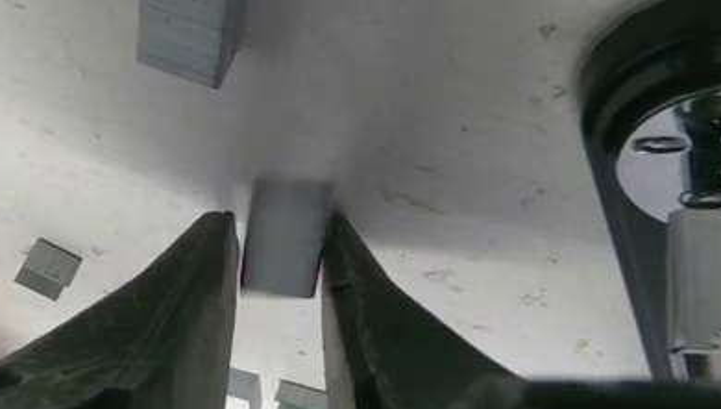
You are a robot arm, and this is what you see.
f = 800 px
What's farther from the viewpoint: pixel (415, 248) or pixel (468, 130)?
Answer:
That's pixel (415, 248).
Tell me the distance from the viewpoint to pixel (675, 8). A rough figure will do.
Answer:
9 cm or so.
Say which is nearer to the lens: pixel (718, 298) or pixel (346, 67).
Answer:
Pixel (718, 298) sits closer.
Let me know the depth of pixel (500, 58). A rough figure will do.
Answer:
Depth: 11 cm.
Need depth of pixel (60, 239) from the camera. A rough figure will do.
Answer:
The depth is 18 cm.
Work out how far pixel (346, 67) is from pixel (415, 248). A rough figure will do.
Answer:
Approximately 5 cm.
